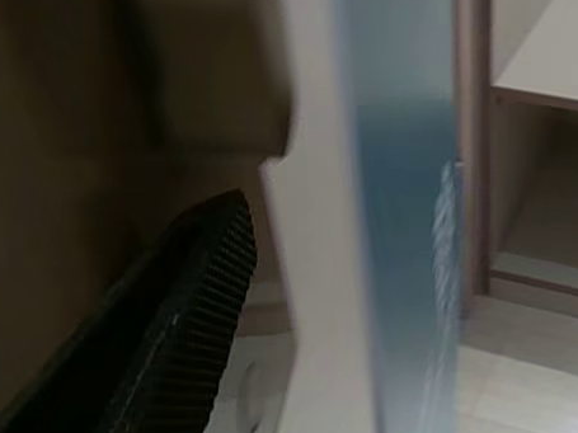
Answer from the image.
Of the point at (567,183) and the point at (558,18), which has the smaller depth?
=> point at (558,18)
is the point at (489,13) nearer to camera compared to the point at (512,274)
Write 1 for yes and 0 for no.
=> 1
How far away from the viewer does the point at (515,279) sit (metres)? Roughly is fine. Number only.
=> 1.3
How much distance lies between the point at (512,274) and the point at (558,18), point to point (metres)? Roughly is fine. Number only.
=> 0.4
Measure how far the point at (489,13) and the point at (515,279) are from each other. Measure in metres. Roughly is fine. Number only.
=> 0.5
